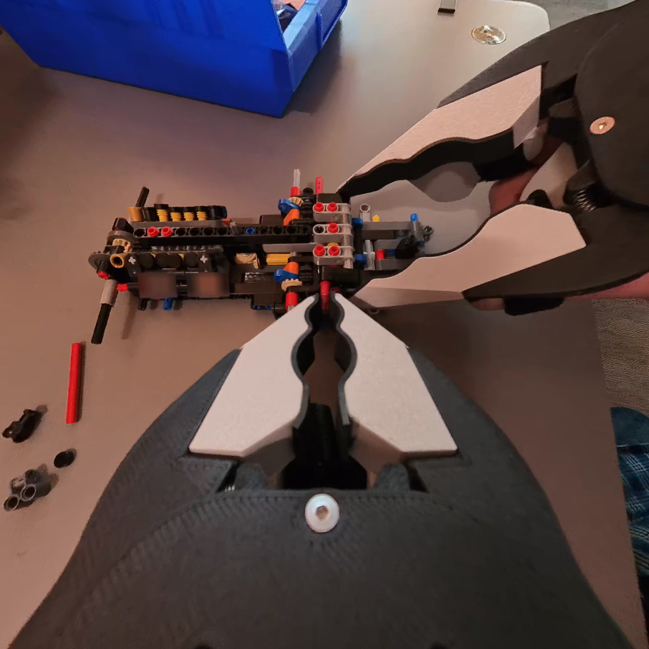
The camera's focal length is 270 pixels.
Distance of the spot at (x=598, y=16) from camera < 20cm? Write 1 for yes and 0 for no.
1
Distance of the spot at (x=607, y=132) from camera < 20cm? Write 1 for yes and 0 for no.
1
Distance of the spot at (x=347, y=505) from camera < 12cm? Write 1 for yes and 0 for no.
1
